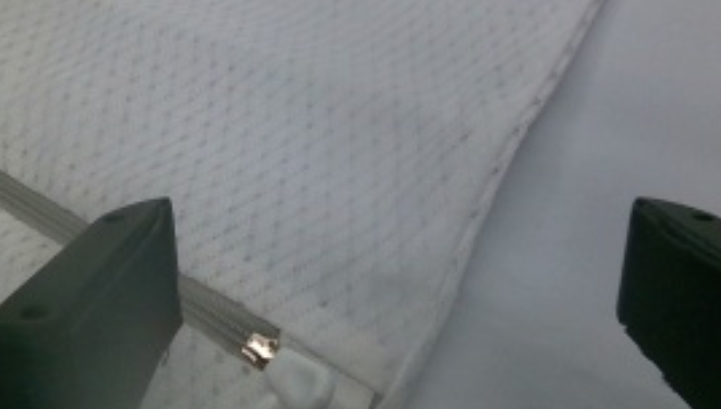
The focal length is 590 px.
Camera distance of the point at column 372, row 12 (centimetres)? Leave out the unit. 19.9
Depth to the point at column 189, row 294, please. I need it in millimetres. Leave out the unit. 152
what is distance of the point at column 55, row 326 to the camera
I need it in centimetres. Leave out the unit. 6.5
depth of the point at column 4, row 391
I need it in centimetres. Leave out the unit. 6.6
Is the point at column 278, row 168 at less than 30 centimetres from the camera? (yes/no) yes
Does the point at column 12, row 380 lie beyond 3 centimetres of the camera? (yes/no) yes
